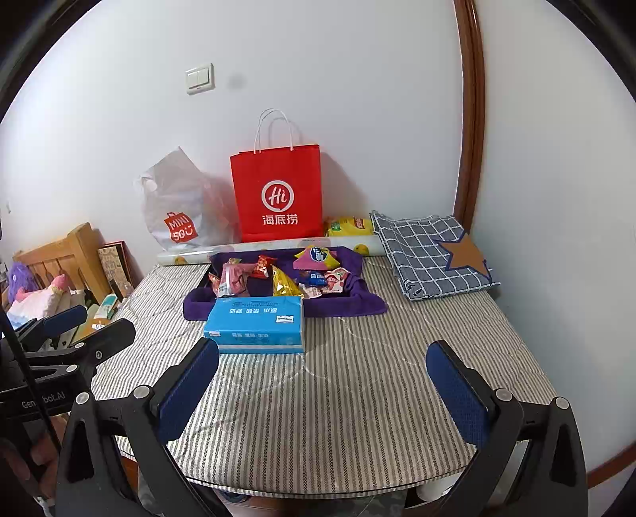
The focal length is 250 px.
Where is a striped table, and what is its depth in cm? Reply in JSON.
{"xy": [338, 398], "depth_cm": 30.3}
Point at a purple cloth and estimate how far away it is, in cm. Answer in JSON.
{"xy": [350, 302], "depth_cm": 43.3}
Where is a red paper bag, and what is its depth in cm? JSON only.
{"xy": [278, 195], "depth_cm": 59.3}
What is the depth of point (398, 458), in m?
0.22
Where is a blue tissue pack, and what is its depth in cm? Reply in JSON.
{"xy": [256, 324], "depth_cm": 35.0}
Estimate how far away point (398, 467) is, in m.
0.21
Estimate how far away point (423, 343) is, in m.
0.38
